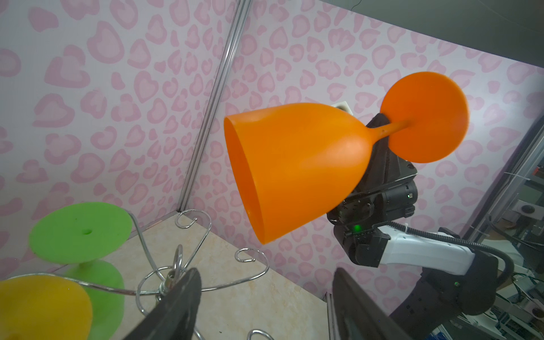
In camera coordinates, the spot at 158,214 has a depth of 78cm.
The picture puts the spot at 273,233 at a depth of 11cm.
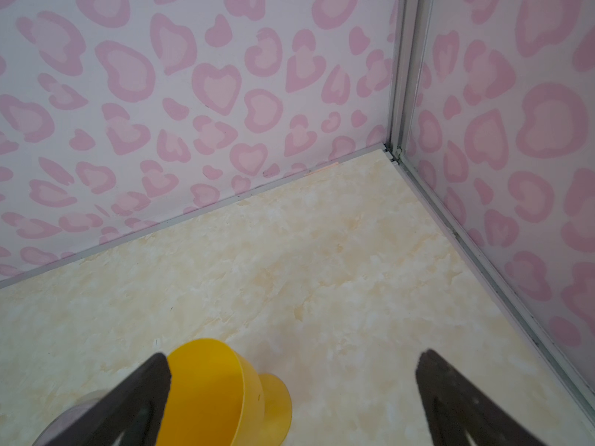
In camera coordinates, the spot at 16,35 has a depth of 29cm.
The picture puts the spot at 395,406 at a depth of 28cm.
